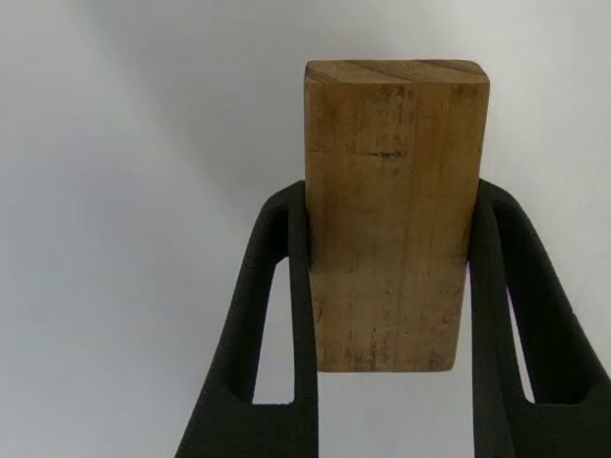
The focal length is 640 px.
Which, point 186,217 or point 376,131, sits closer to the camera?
point 376,131

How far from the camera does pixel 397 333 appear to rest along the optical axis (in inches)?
5.65

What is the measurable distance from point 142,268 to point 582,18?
175 mm

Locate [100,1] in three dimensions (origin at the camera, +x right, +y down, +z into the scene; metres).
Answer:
(-0.064, -0.071, 0.199)

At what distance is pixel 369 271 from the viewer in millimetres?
136

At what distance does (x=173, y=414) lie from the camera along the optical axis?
0.255m

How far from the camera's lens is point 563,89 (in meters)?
0.216

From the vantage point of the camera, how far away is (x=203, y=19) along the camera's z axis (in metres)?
0.202

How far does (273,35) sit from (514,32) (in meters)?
0.080

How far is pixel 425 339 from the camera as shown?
0.144m

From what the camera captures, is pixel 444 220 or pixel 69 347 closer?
pixel 444 220

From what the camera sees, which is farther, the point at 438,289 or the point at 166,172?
the point at 166,172

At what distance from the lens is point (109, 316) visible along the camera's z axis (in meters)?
0.238

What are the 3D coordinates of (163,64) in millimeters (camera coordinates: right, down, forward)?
(-46, -53, 207)

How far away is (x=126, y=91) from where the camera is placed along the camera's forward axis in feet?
0.686

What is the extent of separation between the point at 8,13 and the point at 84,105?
0.035m

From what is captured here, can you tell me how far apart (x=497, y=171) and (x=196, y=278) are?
11.6cm
